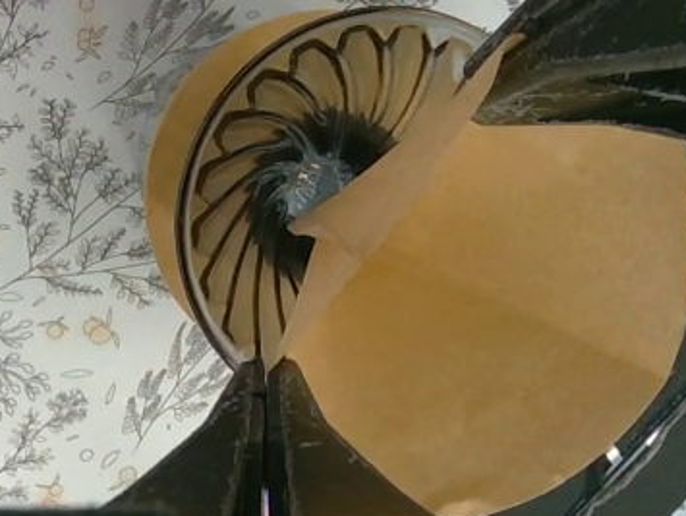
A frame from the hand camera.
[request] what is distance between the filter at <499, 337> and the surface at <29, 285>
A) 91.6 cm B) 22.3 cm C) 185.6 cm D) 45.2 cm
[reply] B
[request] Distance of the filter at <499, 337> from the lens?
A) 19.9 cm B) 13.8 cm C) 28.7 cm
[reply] A
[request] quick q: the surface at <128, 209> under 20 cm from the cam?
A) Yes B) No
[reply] B
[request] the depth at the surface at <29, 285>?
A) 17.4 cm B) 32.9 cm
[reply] B
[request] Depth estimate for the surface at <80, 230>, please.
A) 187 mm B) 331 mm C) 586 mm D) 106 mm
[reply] B
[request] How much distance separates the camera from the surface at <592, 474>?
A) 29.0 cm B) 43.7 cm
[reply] B
